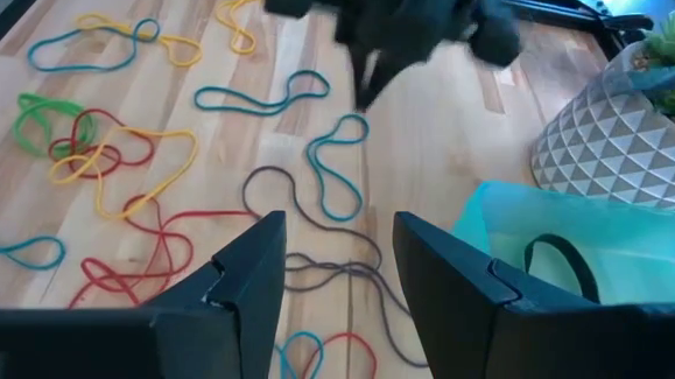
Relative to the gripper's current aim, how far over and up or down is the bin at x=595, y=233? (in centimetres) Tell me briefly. Move 23.5 cm to the right and 11.4 cm down.
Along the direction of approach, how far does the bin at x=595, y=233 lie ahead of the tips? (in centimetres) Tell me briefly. Still 19.1 cm.
